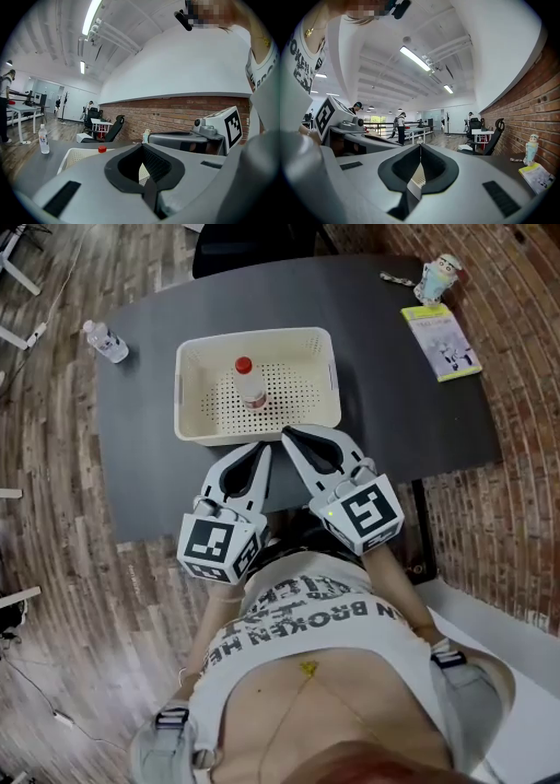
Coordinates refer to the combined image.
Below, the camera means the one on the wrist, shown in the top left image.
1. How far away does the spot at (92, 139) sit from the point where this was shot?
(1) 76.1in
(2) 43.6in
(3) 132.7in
2
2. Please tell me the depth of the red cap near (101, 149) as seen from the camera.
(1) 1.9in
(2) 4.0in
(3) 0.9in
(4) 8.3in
4
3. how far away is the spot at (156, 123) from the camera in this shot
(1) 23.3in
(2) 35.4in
2
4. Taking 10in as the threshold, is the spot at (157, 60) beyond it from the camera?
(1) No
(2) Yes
2
